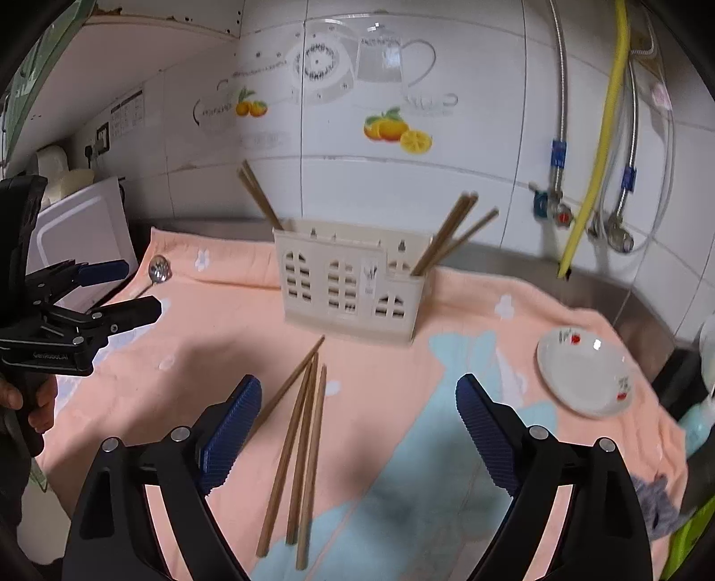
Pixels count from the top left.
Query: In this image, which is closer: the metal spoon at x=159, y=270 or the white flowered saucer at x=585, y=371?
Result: white flowered saucer
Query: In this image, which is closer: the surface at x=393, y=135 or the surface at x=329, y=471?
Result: surface at x=329, y=471
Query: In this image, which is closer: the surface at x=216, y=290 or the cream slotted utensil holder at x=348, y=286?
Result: cream slotted utensil holder at x=348, y=286
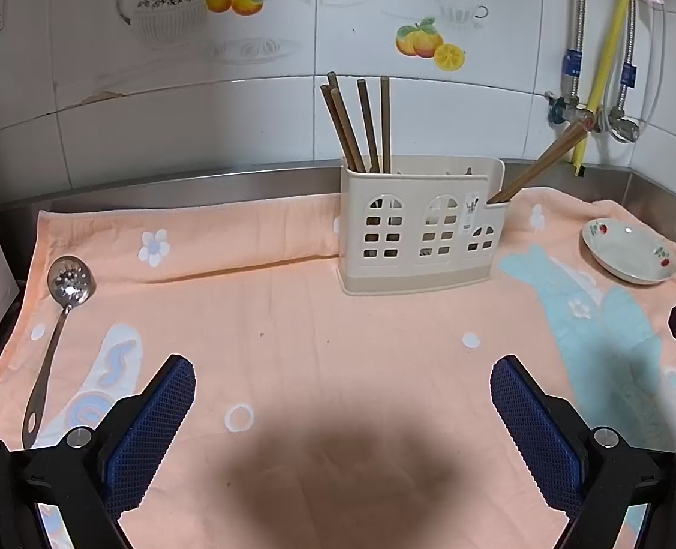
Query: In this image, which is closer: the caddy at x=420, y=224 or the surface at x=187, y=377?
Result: surface at x=187, y=377
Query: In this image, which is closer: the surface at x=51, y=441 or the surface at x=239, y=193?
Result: surface at x=51, y=441
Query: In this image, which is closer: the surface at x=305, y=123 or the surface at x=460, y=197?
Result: surface at x=460, y=197
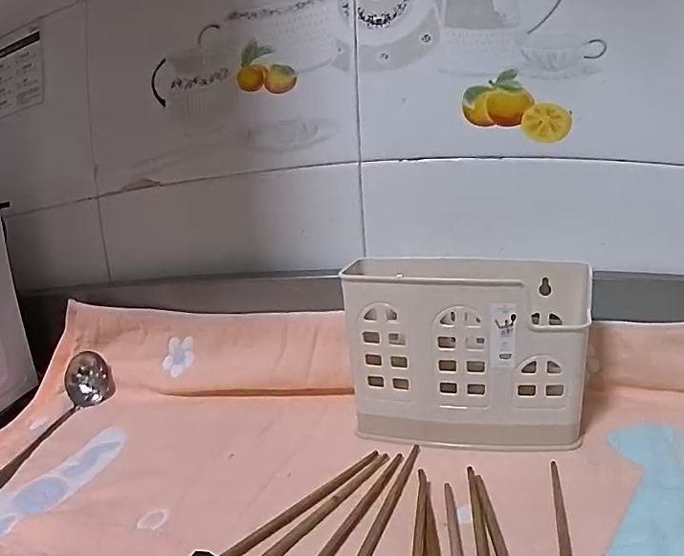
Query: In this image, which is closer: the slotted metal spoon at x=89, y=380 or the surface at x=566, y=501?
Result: surface at x=566, y=501
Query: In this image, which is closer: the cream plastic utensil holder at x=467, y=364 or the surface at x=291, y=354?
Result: cream plastic utensil holder at x=467, y=364
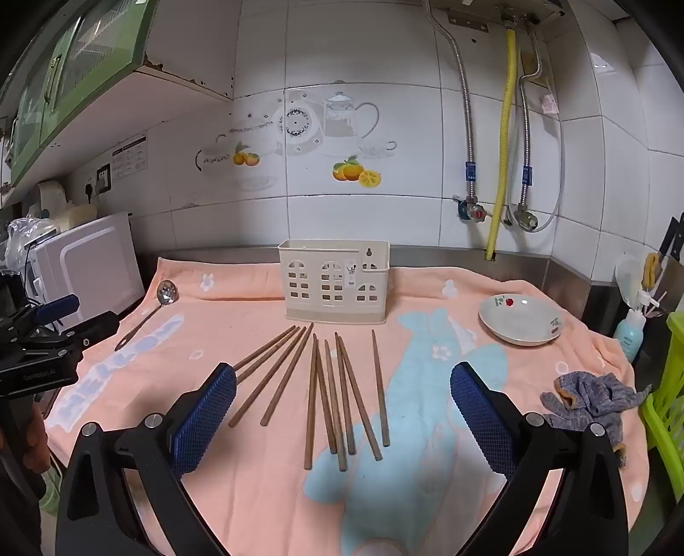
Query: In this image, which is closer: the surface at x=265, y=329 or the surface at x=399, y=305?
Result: surface at x=265, y=329
